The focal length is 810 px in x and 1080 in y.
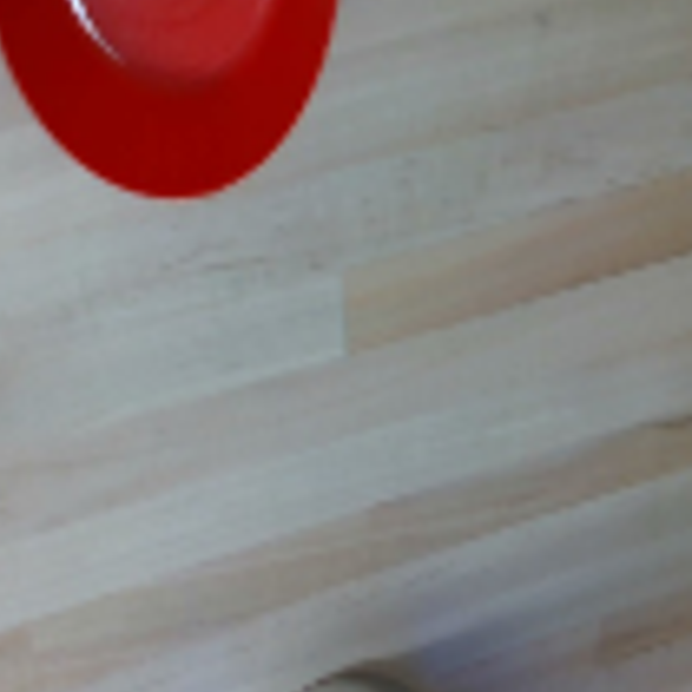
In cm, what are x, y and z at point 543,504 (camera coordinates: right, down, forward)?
(10.3, 6.2, 42.5)

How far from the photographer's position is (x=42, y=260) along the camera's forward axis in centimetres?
32.4

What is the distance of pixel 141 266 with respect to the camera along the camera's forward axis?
0.33m

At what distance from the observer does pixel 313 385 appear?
36.9cm

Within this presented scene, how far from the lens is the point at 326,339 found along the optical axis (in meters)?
0.36

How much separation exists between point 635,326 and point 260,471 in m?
0.19

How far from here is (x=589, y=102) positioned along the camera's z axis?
34.8 centimetres

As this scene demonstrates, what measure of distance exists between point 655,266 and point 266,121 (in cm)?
20.1

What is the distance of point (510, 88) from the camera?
34.0 centimetres

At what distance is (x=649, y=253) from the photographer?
1.252 ft

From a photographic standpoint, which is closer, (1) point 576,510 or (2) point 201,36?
(2) point 201,36

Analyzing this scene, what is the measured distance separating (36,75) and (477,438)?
9.12 inches

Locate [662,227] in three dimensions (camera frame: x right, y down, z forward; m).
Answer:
(0.148, -0.042, 0.378)

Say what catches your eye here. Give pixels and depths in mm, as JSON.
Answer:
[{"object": "red bowl", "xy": [161, 36], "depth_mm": 302}]

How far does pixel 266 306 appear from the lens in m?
0.35

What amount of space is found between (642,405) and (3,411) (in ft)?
0.99

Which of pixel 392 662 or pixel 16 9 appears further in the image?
pixel 392 662
